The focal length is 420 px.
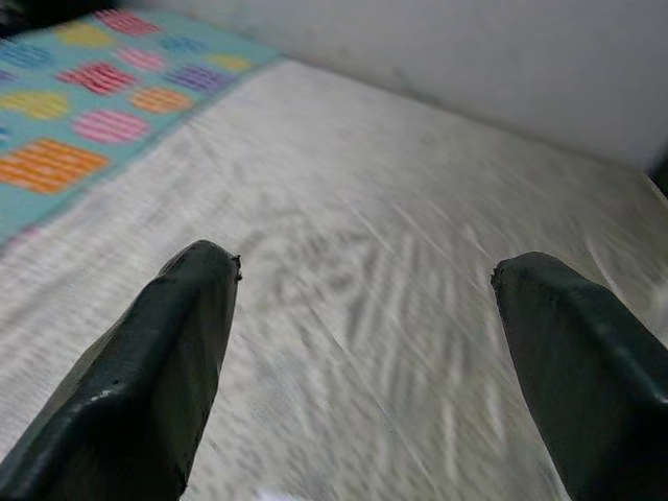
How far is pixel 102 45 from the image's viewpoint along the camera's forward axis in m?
1.063

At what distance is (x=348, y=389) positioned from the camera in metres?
0.503

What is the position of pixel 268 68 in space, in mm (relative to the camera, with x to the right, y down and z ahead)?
(-182, -529, 1235)

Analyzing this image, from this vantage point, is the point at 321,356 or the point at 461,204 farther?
the point at 461,204

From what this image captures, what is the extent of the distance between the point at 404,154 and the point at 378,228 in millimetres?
321

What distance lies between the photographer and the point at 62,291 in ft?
1.703

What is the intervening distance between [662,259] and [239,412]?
95.7cm

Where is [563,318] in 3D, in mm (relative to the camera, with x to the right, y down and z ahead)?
(41, 12, 75)

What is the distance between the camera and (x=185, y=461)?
0.073 metres

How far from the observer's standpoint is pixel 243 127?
93.2cm

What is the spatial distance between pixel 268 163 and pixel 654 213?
0.988m

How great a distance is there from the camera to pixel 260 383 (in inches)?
19.03

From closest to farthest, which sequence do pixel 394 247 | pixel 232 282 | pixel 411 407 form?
pixel 232 282
pixel 411 407
pixel 394 247

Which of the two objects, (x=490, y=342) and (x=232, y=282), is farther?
(x=490, y=342)

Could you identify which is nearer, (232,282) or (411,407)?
(232,282)

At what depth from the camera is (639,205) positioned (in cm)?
110.1

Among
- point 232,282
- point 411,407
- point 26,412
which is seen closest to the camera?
point 232,282

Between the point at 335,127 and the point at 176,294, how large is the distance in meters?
1.012

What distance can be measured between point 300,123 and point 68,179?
1.679 feet

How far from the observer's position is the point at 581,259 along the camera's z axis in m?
0.848

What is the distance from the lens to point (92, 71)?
96.0 cm

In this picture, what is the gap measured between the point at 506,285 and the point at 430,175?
896 millimetres

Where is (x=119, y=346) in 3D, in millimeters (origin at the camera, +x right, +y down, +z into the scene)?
(-31, 14, 62)
